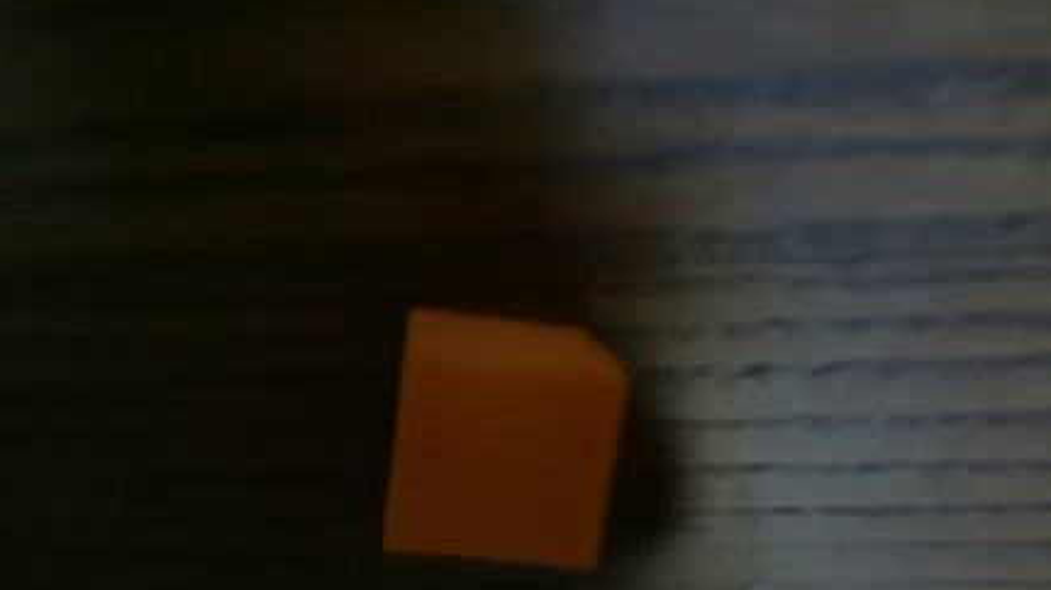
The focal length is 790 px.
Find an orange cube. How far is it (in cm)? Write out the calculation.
Position in the image: (513, 386)
Endpoints: (398, 429), (616, 454)
Size in the image = sqrt((616 - 398)**2 + (454 - 429)**2) = 219 px
True size ~ 2.5 cm
Depth = focal length * true size / size in the image = 790 * 2.5 / 219 = 9.0 cm
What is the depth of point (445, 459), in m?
0.090
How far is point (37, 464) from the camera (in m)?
0.114
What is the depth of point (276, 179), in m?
0.106
